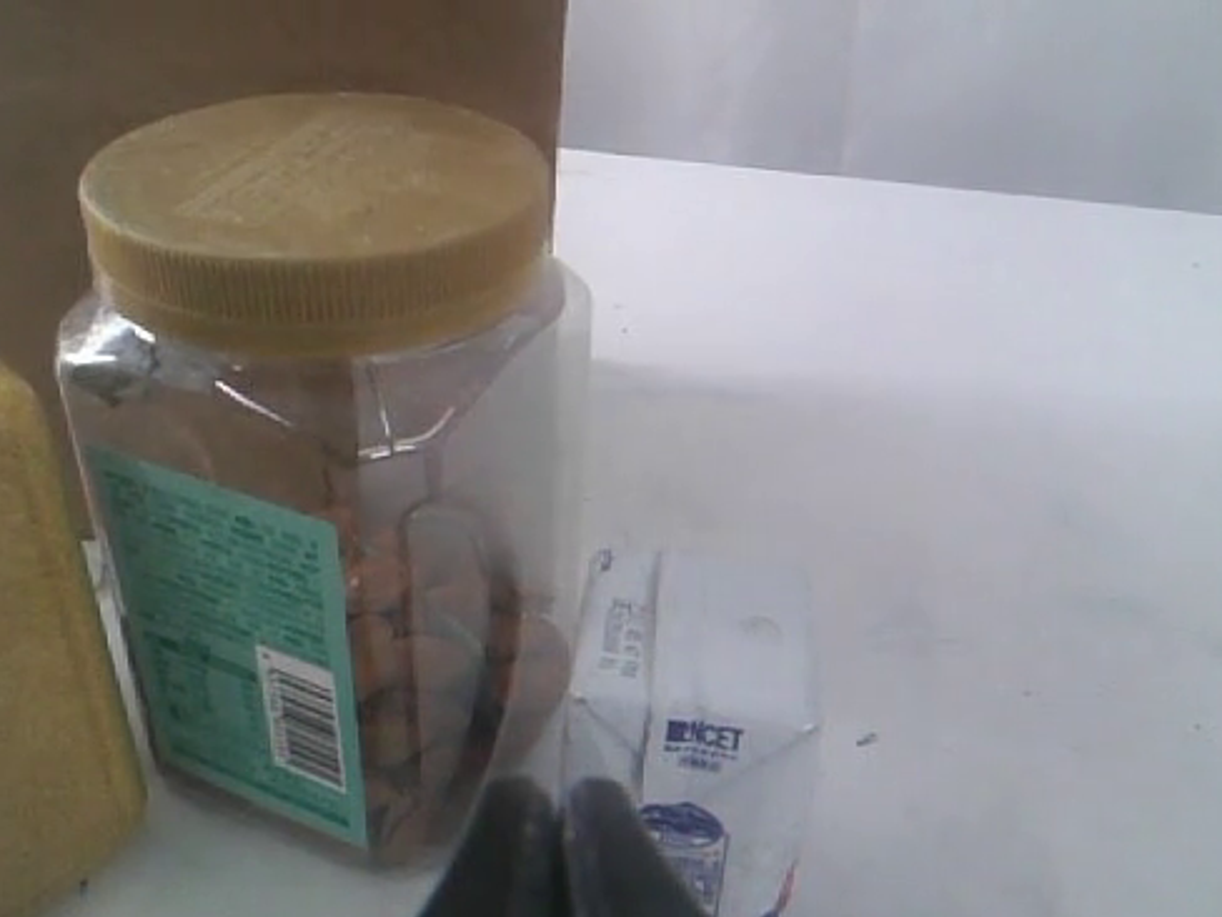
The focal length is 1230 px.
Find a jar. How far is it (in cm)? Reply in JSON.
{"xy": [321, 362], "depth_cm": 23.5}
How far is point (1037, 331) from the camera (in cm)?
55.5
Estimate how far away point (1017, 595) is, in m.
0.405
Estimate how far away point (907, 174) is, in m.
0.751
